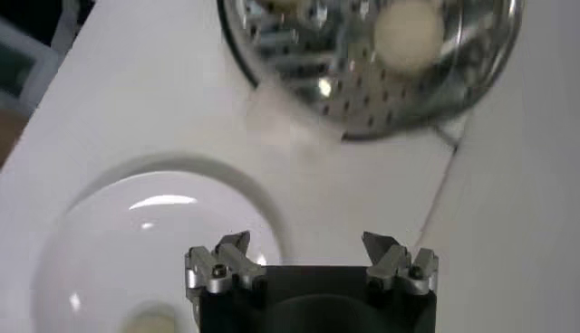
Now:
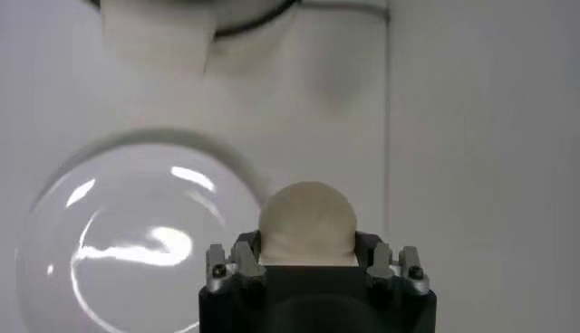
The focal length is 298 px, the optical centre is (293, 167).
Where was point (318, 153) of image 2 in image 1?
[350, 243]
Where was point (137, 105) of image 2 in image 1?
[216, 137]
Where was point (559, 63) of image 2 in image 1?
out of view
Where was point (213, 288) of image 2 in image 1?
on the gripper
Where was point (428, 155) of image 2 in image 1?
[450, 296]
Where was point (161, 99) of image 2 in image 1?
[239, 141]
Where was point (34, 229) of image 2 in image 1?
[79, 214]
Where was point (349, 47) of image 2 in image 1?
[415, 161]
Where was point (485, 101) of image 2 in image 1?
[527, 286]
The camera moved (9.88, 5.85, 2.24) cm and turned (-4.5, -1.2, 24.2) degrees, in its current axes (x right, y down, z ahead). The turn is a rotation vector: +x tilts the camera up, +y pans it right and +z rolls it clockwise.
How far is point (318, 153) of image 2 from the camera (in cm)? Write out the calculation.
Same point in image 1: (350, 243)
Lens distortion: small
With the camera's turn undone = (350, 243) rotated by (4.5, 1.2, -24.2) degrees = (377, 189)
Disparity in x = 377 − 318 = 59 px
Pixels from centre = 377 − 293 = 84 px
Depth = (focal length × move right − pixels from centre × move ahead) ÷ disparity = (298 × 9.88 − 84 × 2.24) ÷ 59 = (2944.24 − 188.16) ÷ 59 = 2756.08 ÷ 59 = 46.7 cm
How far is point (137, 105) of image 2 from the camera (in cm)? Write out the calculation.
Same point in image 1: (216, 137)
Lens distortion: small
With the camera's turn undone = (216, 137) rotated by (4.5, 1.2, -24.2) degrees = (212, 147)
Disparity in x = 212 − 137 = 75 px
Pixels from centre = 212 − 293 = -81 px
Depth = (focal length × move right − pixels from centre × move ahead) ÷ disparity = (298 × 9.88 − (-81) × 2.24) ÷ 75 = (2944.24 − (-181.44)) ÷ 75 = 3125.68 ÷ 75 = 41.7 cm
